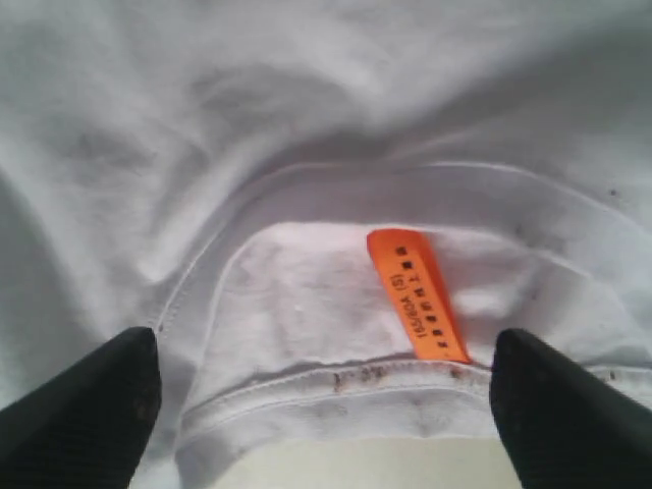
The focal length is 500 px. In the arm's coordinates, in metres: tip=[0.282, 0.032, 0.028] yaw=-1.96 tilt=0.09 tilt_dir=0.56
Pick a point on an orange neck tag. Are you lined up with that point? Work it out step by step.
Orange neck tag: pixel (416, 292)
Spot straight below the gripper: (336, 295)
Gap right in the image ~ 0.023 m
Gap up in the image ~ 0.005 m
Image right, in the arm's axes = (cos(yaw), sin(yaw)) = (cos(-1.96), sin(-1.96)) = (-0.379, -0.925)
Image up, in the arm's axes = (-sin(yaw), cos(yaw)) = (0.925, -0.379)
Move = gap right * image right + gap up * image up = 0.023 * (-0.379, -0.925) + 0.005 * (0.925, -0.379) = (-0.004, -0.023) m
Target = tip + move = (0.282, 0.032) + (-0.004, -0.023) = (0.278, 0.009) m
Distance to move = sqrt((-0.004)**2 + (-0.023)**2) = 0.023 m
Lined up (within 0.02 m)? 0.023 >= 0.02, so no
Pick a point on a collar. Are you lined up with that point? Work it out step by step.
Collar: pixel (306, 173)
Spot straight below the gripper: (336, 295)
Gap right in the image ~ -0.010 m
Gap up in the image ~ 0.038 m
Image right, in the arm's axes = (cos(yaw), sin(yaw)) = (cos(-1.96), sin(-1.96)) = (-0.379, -0.925)
Image up, in the arm's axes = (-sin(yaw), cos(yaw)) = (0.925, -0.379)
Move = gap right * image right + gap up * image up = -0.010 * (-0.379, -0.925) + 0.038 * (0.925, -0.379) = (0.039, -0.005) m
Target = tip + move = (0.282, 0.032) + (0.039, -0.005) = (0.321, 0.027) m
Distance to move = sqrt(0.039**2 + (-0.005)**2) = 0.039 m
Lined up (within 0.02 m)? 0.039 >= 0.02, so no
